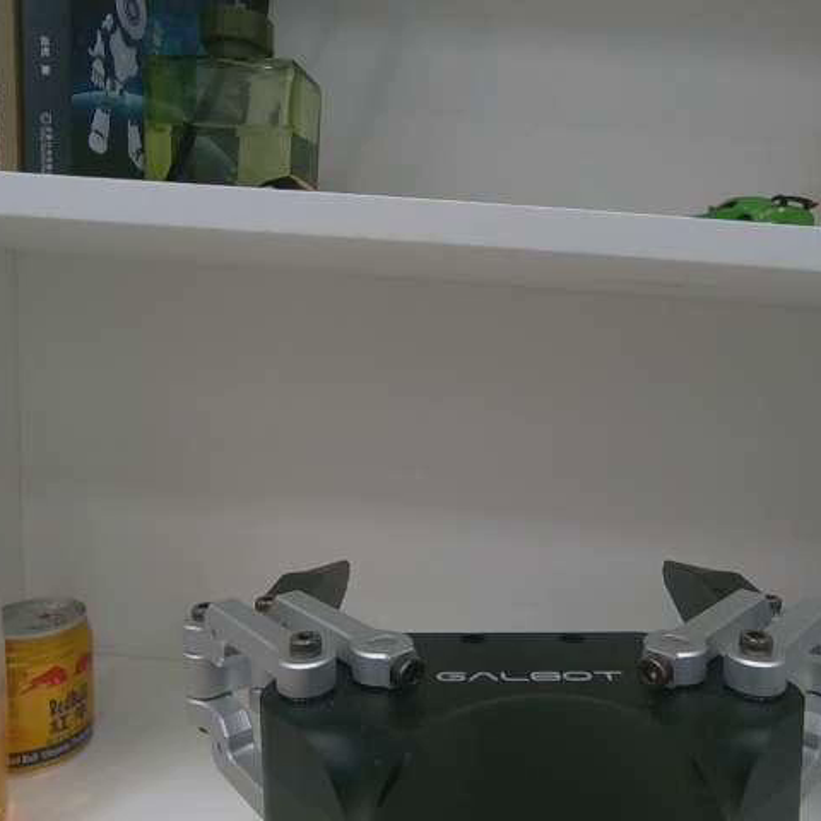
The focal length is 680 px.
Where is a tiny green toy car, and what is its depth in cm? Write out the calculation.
Pixel: (780, 209)
Edges: (720, 204), (812, 212)
Apparent span = √((812 − 720)² + (212 − 204)²) = 92 px
True span ≈ 4.4 cm
Distance from the camera = focal length × true span ÷ apparent span = 680 × 4.4 ÷ 92 = 32.5 cm
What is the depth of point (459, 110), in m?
0.499
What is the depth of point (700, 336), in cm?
51.4
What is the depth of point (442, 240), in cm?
27.8
